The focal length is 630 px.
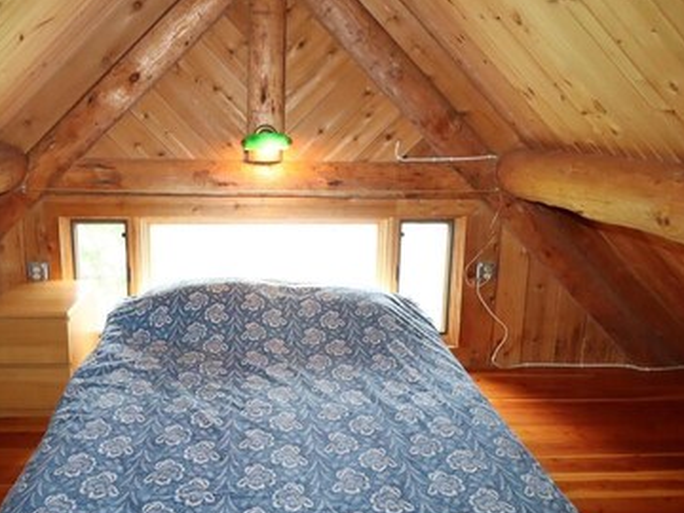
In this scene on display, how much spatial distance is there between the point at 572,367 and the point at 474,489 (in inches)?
89.1

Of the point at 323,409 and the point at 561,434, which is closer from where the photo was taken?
the point at 323,409

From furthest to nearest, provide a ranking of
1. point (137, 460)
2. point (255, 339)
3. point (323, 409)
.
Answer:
point (255, 339), point (323, 409), point (137, 460)

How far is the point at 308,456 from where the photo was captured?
2.10 meters

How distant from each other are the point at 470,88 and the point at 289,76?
0.93 meters

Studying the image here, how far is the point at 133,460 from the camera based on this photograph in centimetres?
200

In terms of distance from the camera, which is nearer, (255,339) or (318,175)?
(255,339)

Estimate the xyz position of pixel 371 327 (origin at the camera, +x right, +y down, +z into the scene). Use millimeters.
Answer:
(122, 320, 2952)

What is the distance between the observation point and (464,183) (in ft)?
11.8

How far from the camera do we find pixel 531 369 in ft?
13.1

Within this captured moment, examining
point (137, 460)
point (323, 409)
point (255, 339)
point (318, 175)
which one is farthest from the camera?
point (318, 175)

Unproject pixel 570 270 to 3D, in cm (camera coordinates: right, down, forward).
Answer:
(127, 7, 374)

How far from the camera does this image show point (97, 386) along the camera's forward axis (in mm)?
2402

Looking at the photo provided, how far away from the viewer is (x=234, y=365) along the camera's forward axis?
268 centimetres

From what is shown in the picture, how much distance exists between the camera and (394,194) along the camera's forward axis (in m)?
3.58

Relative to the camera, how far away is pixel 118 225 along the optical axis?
3516 mm

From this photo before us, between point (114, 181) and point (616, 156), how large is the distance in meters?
2.43

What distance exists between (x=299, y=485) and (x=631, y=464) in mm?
1848

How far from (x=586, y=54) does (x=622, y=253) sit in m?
1.68

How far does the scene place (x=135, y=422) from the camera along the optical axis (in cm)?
219

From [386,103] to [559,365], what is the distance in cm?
192

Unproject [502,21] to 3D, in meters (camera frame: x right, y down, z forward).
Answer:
(0.57, -0.85, 2.31)
